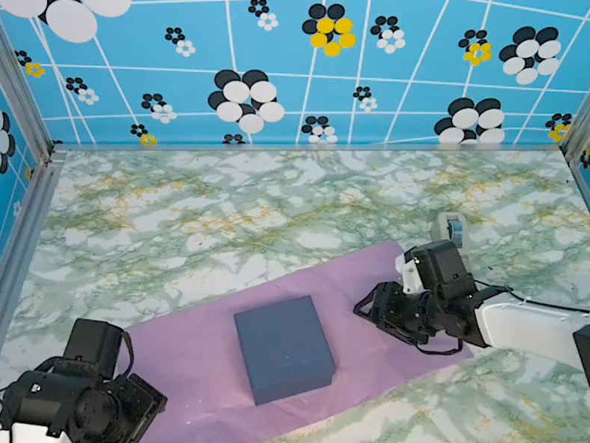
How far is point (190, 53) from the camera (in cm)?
108.8
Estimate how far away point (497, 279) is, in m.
1.021
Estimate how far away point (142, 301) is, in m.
1.002
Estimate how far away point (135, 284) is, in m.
1.019
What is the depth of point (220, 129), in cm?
123.6
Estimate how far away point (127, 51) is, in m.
1.081
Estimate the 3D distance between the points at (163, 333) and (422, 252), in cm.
47.9
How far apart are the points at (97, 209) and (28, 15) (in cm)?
38.7
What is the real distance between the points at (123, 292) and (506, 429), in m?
0.677
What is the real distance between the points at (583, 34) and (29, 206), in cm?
116.4
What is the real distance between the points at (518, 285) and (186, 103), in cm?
75.3
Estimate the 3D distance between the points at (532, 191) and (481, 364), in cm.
42.3
